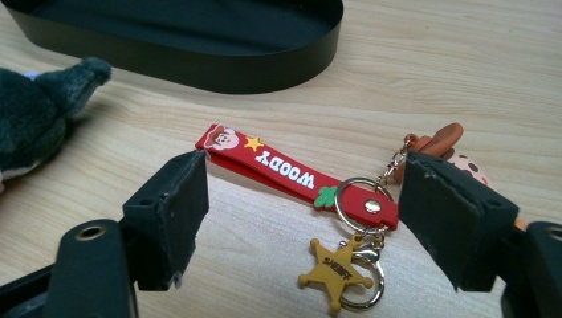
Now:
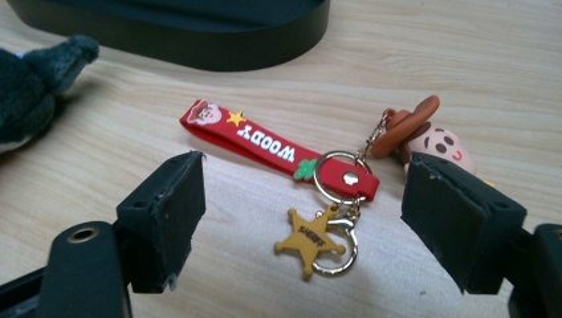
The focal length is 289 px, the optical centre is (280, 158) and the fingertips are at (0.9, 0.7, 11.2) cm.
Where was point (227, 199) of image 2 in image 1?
[246, 228]
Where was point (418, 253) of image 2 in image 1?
[445, 285]
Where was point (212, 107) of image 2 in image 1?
[229, 132]
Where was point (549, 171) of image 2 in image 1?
out of view
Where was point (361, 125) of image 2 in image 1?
[377, 150]
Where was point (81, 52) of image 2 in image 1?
[94, 74]
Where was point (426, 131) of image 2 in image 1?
[450, 158]
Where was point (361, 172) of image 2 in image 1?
[382, 200]
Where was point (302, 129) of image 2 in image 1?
[319, 154]
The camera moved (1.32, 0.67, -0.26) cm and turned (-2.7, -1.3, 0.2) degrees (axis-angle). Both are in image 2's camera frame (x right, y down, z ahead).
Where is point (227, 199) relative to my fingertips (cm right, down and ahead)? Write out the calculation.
Match in image 1: (246, 228)
Lens distortion: small
Corrected for the turn = (246, 228) rotated by (2.7, 1.3, -0.2) degrees = (253, 214)
Parallax in x = 253 - 227 = 26 px
Pixels from centre = 253 - 280 = -27 px
Depth = (focal length * move right - pixels from centre * move ahead) / parallax = (289 * 1.32 - (-27) * (-0.26)) / 26 = (381.48 - 7.02) / 26 = 374.46 / 26 = 14.4 cm
Right of the camera = (x - centre x) * depth / focal length = (227 - 280) * 14.4 / 289 = -2.6 cm
Down from the camera = (y - centre y) * depth / focal length = (199 - 158) * 14.4 / 289 = 2.0 cm
From the fingertips = (right, down, depth) - fingertips = (-2.6, 2.0, 14.4) - (0.9, 0.7, 11.2) = (-3.5, 1.3, 3.2) cm
Between the fingers? no
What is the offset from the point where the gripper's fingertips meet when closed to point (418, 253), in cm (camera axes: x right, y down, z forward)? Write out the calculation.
Match in image 1: (445, 285)
Lens distortion: small
Corrected for the turn = (445, 285) rotated by (2.7, 1.3, -0.2) degrees = (451, 270)
Parallax in x = 451 - 418 = 33 px
Pixels from centre = 451 - 280 = 171 px
Depth = (focal length * move right - pixels from centre * move ahead) / parallax = (289 * 1.32 - 171 * (-0.26)) / 33 = (381.48 - (-44.46)) / 33 = 425.94 / 33 = 12.9 cm
Right of the camera = (x - centre x) * depth / focal length = (418 - 280) * 12.9 / 289 = 6.2 cm
Down from the camera = (y - centre y) * depth / focal length = (253 - 158) * 12.9 / 289 = 4.2 cm
From the fingertips = (right, down, depth) - fingertips = (6.2, 4.2, 12.9) - (0.9, 0.7, 11.2) = (5.3, 3.5, 1.7) cm
Between the fingers? no
